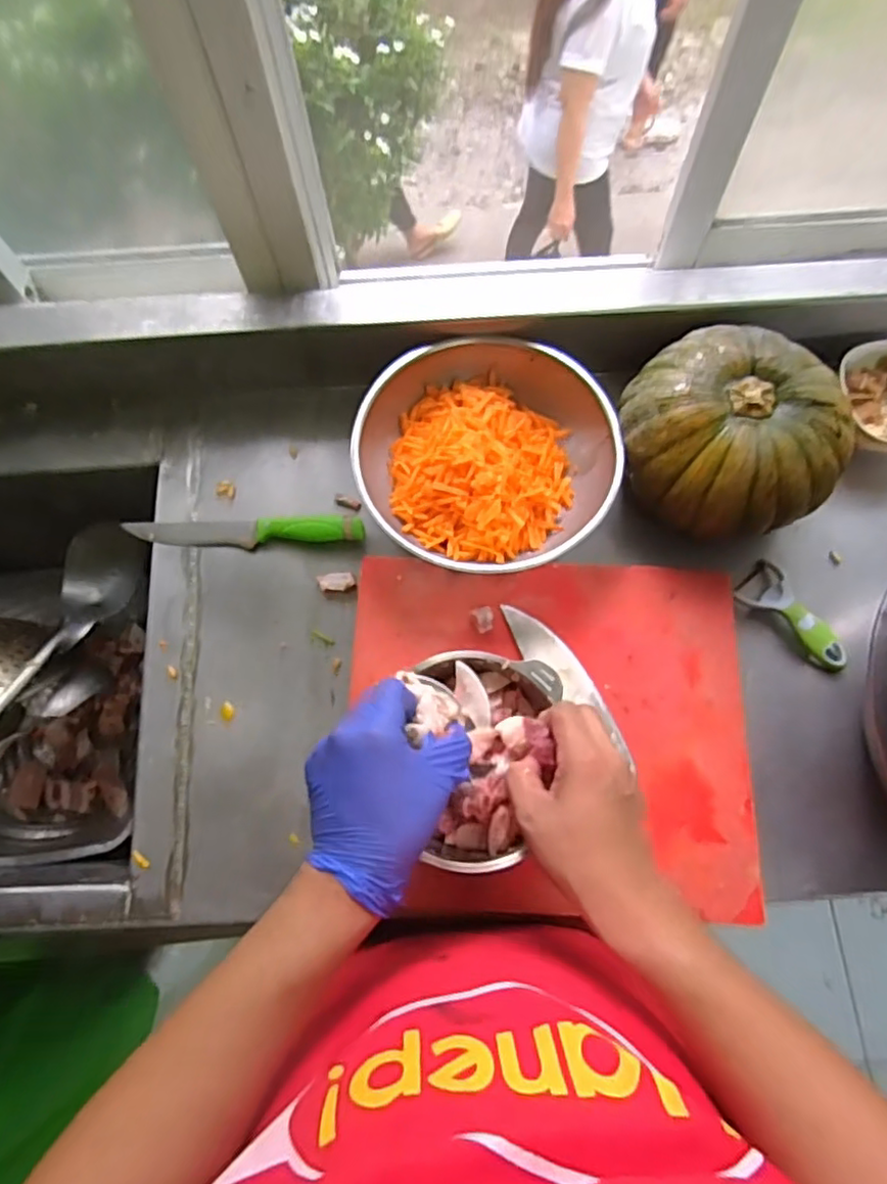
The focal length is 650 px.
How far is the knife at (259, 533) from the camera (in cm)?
73.0
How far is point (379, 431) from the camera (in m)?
0.675
